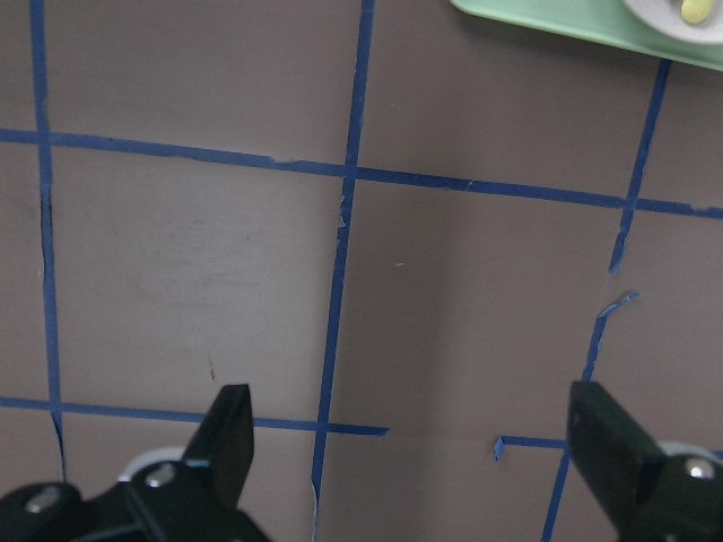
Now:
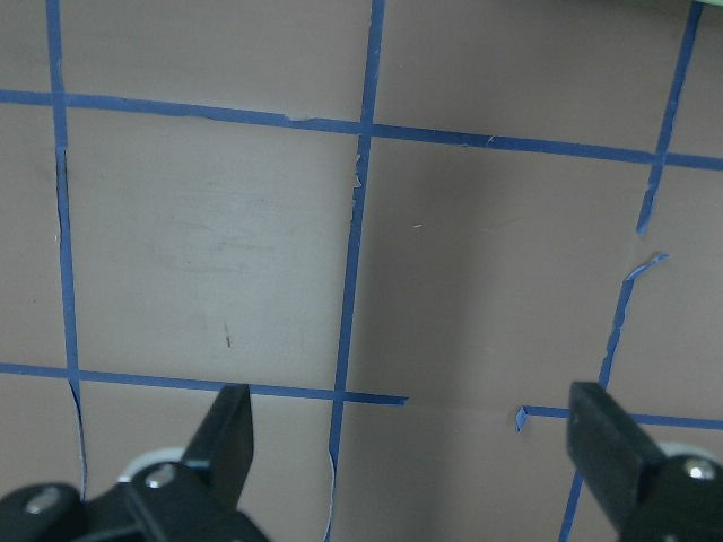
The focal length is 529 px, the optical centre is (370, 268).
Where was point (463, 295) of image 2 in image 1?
[443, 330]
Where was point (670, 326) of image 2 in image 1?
[640, 361]
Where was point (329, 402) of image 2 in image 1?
[312, 433]
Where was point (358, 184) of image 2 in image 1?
[342, 224]
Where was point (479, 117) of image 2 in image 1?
[460, 162]
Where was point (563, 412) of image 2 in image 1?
[538, 442]
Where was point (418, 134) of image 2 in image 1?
[401, 177]
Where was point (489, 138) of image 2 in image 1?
[469, 182]
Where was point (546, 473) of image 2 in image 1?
[521, 500]
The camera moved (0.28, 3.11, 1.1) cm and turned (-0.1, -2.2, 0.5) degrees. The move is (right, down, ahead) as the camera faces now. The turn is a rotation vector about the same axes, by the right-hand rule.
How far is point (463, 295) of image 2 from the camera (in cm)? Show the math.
In image 1: (443, 330)
Lens distortion: small
With the camera's turn undone = (443, 330) rotated by (0.1, 2.2, -0.5) degrees = (464, 329)
Shift in y = 329 - 295 = 34 px
Pixels from centre = 329 - 268 = 61 px
Depth = (focal length × move down - pixels from centre × move ahead) / shift = (529 × 3.11 - 61 × 1.1) / 34 = (1645.19 - 67.1) / 34 = 1578.09 / 34 = 46.4 cm
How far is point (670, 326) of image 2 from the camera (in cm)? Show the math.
In image 1: (640, 361)
Lens distortion: small
With the camera's turn undone = (640, 361) rotated by (0.1, 2.2, -0.5) degrees = (667, 359)
Shift in y = 359 - 326 = 33 px
Pixels from centre = 359 - 268 = 91 px
Depth = (focal length × move down - pixels from centre × move ahead) / shift = (529 × 3.11 - 91 × 1.1) / 33 = (1645.19 - 100.1) / 33 = 1545.09 / 33 = 46.8 cm
